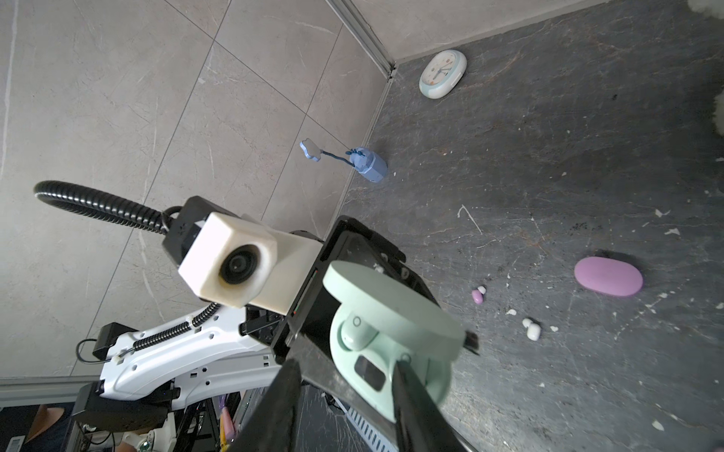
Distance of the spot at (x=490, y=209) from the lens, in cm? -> 45.3 cm.
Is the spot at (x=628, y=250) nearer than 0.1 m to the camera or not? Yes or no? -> No.
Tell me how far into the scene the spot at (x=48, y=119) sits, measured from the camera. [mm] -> 432 mm.
